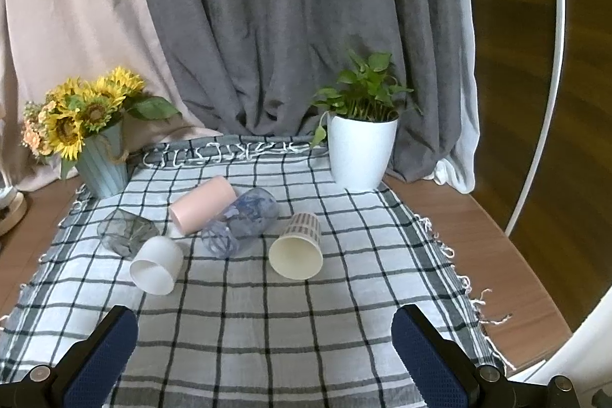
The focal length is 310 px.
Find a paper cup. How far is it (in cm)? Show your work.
Pixel: (297, 245)
Edges: (268, 250), (320, 244)
Span in pixels = sqrt((320 - 268)^2 + (250 - 244)^2) = 52 px
Actual span ≈ 7.0 cm
Depth = focal length * actual span / span in pixels = 310 * 7.0 / 52 = 41.7 cm
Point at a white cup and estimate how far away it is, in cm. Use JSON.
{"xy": [156, 264], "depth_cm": 39.9}
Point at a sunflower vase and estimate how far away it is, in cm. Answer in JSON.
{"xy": [103, 165], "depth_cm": 58.9}
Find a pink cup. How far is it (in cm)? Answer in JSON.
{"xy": [202, 204], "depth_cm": 50.3}
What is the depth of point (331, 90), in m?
0.516
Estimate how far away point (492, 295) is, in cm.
36.9
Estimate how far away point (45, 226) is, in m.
0.577
